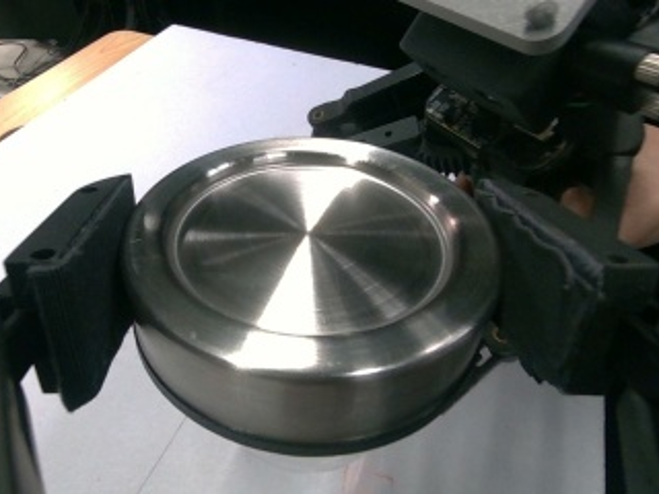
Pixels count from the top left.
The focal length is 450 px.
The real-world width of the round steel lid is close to 6.5 centimetres.
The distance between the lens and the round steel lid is 8.9 centimetres.
